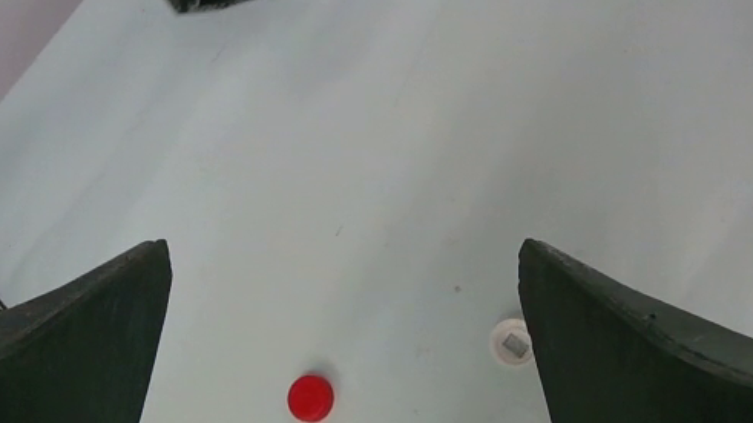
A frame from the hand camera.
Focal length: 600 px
Q: To put the white cap at (511, 344) dead centre, is aiming the camera a bit more to the left the correct fix?
A: no
Q: Taking horizontal pixel position as a number rising toward the right, does the red cap at (310, 397) score lower than the white cap at (511, 344)?
A: yes
